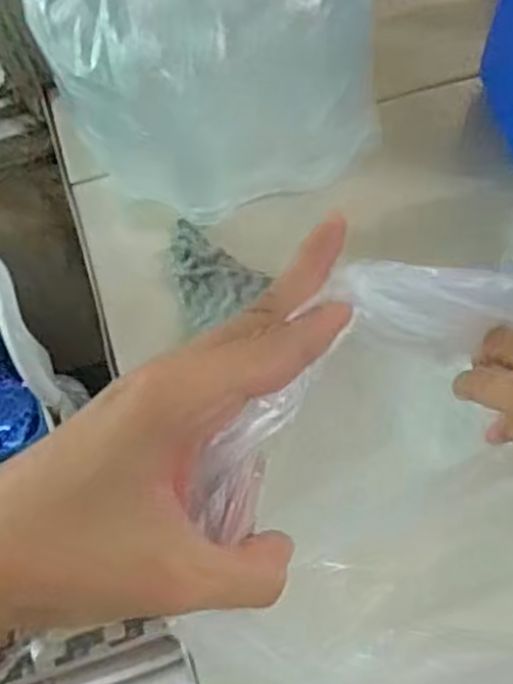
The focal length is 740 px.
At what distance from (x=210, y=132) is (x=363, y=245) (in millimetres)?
175

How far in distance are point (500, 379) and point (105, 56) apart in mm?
397

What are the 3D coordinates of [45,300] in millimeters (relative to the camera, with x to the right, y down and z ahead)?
(-298, -57, 1076)

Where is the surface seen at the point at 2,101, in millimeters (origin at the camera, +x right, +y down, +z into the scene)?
(-294, -277, 907)

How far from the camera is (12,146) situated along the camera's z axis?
3.062 feet

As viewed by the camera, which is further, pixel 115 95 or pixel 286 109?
pixel 286 109

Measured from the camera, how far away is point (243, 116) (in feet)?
2.209

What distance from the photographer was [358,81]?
70.9 centimetres

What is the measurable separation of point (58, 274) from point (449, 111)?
0.566 metres

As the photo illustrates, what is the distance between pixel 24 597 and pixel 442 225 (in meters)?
0.611

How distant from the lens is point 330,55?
0.649 metres

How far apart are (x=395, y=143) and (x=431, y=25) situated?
0.140m

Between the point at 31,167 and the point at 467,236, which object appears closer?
the point at 467,236

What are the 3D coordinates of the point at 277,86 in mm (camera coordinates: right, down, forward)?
(19, -213, 648)

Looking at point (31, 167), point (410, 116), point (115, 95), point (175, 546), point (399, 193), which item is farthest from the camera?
point (31, 167)

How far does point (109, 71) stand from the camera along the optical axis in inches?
23.02

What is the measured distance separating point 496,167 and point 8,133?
57.2cm

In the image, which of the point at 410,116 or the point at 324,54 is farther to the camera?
the point at 410,116

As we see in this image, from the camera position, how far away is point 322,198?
2.503 feet

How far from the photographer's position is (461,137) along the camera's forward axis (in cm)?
85.9

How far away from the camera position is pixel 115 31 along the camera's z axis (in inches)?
22.28

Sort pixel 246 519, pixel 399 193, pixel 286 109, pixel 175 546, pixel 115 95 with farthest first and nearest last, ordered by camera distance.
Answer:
pixel 399 193
pixel 286 109
pixel 115 95
pixel 246 519
pixel 175 546

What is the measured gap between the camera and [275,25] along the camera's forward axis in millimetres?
595
